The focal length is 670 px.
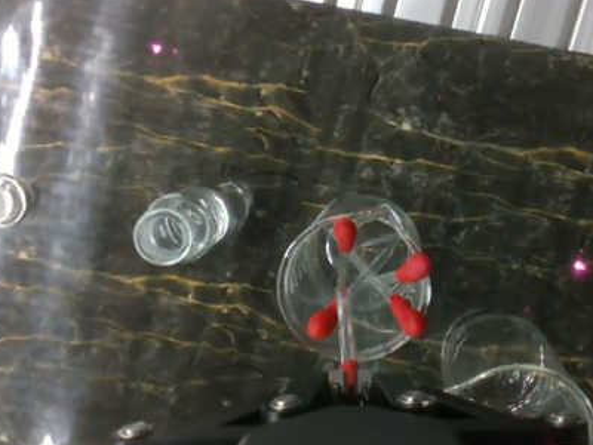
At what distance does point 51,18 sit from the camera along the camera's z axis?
0.48 meters

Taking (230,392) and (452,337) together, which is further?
(230,392)

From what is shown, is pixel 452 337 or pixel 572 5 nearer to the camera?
pixel 572 5

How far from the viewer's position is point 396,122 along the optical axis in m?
0.46

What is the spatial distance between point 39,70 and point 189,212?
163 mm

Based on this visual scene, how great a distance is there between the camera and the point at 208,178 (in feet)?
1.59

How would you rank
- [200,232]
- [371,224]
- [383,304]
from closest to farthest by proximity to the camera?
[383,304] → [200,232] → [371,224]

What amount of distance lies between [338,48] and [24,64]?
22.1 cm

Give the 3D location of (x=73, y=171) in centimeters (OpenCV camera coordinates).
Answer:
(-15.9, -3.7, 49.8)

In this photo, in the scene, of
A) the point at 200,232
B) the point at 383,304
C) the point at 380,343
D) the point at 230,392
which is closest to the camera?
the point at 380,343

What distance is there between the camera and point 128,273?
50.6cm

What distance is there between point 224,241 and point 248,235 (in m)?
0.02

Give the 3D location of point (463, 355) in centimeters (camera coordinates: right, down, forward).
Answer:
(12.0, 9.5, 47.5)

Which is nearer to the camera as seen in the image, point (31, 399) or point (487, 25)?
point (487, 25)

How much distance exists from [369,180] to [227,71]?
124 mm

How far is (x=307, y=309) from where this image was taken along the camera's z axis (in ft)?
1.31

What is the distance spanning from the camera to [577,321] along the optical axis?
0.46m

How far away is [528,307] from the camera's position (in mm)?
464

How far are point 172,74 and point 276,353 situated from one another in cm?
21.3

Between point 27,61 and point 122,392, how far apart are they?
9.83 inches

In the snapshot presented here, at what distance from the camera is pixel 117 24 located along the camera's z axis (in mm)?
474

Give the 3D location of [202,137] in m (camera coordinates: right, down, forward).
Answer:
(-0.066, -0.060, 0.479)

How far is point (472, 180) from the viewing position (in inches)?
17.88
